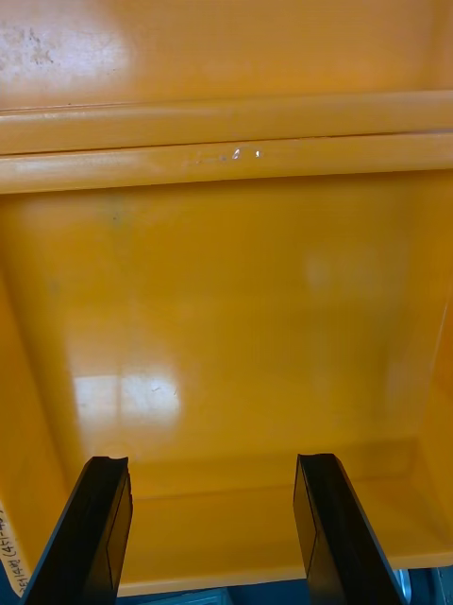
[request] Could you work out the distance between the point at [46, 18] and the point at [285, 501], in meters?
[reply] 0.367 m or so.
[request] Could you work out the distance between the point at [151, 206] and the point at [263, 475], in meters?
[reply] 0.243 m or so.
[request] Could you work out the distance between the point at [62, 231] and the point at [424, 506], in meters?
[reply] 0.345 m or so.
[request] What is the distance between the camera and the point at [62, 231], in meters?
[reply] That's 0.225 m.
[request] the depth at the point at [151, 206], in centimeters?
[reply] 22.3 cm.
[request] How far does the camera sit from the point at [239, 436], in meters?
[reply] It's roughly 0.298 m from the lens.
